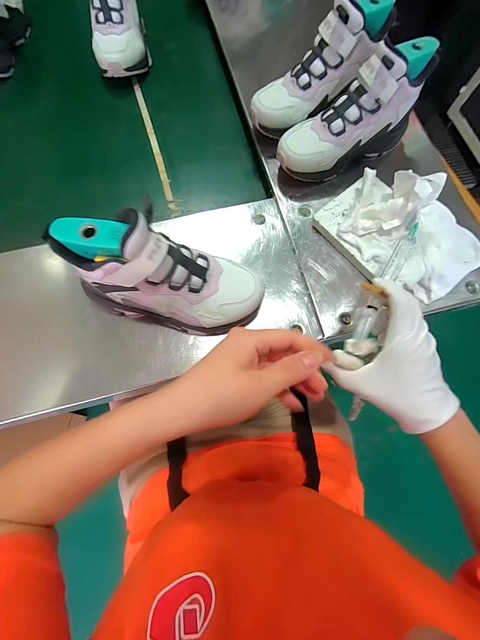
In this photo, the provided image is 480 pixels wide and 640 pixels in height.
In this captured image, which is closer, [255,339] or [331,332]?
[255,339]

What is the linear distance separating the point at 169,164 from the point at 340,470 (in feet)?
1.917

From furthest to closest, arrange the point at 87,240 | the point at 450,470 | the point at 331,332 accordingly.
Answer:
the point at 331,332 > the point at 450,470 > the point at 87,240

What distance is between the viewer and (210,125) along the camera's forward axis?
534 millimetres

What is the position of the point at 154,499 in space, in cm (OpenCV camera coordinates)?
(-13.4, 28.3, 44.0)

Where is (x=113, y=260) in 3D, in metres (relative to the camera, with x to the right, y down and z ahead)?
(-0.122, -0.058, 0.270)

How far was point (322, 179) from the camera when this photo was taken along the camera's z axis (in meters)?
0.433

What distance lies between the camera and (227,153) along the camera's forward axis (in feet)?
1.681

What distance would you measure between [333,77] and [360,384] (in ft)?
1.432

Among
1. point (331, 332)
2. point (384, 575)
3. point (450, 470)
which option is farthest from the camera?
point (331, 332)

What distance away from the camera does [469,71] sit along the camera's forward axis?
1.267m

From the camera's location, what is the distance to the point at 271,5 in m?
0.672

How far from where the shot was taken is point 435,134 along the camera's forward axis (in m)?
1.500

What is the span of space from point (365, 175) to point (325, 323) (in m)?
0.213

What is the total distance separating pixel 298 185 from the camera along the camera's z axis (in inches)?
17.54

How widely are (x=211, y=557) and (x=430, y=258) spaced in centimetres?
42.4

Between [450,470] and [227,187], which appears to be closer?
[450,470]

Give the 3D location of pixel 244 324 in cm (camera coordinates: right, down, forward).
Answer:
(0.6, 0.6, 35.8)

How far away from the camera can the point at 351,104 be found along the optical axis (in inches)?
14.63

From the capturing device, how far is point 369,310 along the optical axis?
12.01 inches

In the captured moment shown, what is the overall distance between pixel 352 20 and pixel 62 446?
58.2 cm

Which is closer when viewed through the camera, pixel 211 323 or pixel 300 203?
pixel 211 323

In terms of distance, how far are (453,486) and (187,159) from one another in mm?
604
